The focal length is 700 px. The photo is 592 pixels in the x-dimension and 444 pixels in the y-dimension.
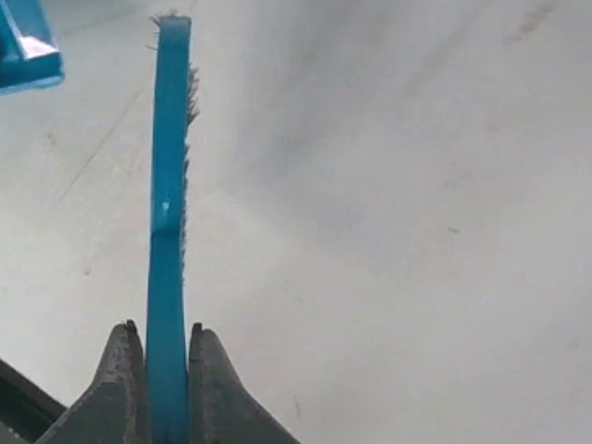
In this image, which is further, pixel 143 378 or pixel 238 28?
pixel 238 28

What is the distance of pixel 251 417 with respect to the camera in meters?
0.09

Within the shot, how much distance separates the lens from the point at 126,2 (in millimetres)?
285

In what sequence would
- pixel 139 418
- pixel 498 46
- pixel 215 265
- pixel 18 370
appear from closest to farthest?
pixel 139 418, pixel 498 46, pixel 215 265, pixel 18 370

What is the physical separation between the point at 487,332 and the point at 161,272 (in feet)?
0.62

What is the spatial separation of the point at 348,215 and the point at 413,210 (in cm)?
2.6

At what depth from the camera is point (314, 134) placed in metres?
0.30

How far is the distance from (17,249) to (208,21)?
139 millimetres

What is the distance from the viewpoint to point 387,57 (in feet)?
0.94

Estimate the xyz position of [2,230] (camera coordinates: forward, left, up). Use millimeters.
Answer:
(317, 140, -3)

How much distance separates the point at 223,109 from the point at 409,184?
0.270 feet

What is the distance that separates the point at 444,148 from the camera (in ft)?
0.97

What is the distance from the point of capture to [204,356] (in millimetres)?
116

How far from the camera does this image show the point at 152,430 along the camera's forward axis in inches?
3.47

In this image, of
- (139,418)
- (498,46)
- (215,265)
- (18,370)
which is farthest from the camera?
(18,370)

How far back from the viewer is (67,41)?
0.29 metres

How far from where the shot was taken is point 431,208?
0.994ft

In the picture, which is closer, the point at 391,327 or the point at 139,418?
the point at 139,418

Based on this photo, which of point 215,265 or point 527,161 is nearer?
point 527,161

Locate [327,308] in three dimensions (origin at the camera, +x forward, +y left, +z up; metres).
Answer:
(0.318, -0.013, -0.039)

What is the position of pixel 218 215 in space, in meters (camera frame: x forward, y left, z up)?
(0.309, 0.035, 0.003)

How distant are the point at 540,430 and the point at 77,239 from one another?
0.742 feet

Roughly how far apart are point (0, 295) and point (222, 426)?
0.27m
